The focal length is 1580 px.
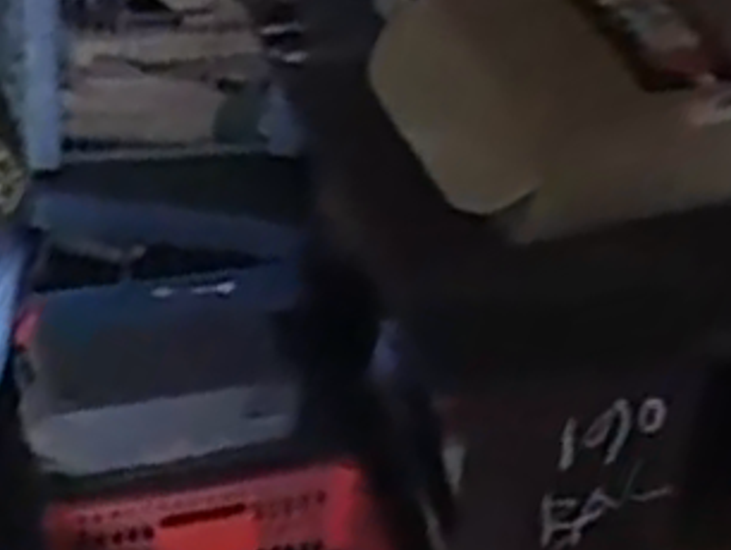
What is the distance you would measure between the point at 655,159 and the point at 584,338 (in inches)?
5.36

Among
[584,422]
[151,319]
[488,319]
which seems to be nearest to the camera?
[488,319]

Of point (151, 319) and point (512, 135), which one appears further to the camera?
point (151, 319)

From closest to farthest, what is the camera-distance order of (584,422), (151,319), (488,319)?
1. (488,319)
2. (584,422)
3. (151,319)

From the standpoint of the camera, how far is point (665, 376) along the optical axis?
103.5cm

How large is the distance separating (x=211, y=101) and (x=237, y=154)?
5.6cm

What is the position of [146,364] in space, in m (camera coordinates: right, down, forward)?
(-0.203, 0.083, 1.455)

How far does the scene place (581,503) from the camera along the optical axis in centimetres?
109.5

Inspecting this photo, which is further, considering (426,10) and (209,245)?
(209,245)

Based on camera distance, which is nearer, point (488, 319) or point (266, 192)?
point (488, 319)

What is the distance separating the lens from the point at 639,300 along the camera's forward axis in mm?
991

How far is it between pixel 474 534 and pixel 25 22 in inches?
24.77

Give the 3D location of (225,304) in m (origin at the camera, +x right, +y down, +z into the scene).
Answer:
(-0.134, 0.029, 1.506)

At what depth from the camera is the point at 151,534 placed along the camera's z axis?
1.497 metres

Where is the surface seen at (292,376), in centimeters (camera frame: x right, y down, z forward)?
(-7.0, 9.8, 151.5)

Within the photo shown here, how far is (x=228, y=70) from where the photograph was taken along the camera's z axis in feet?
4.883

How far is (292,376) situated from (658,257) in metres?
0.554

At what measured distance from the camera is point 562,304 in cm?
97.5

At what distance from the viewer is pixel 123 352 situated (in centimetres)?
145.1

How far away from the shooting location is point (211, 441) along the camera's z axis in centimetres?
147.4

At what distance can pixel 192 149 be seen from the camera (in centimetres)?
150.2

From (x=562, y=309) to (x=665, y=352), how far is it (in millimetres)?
90

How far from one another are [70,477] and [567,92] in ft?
2.200
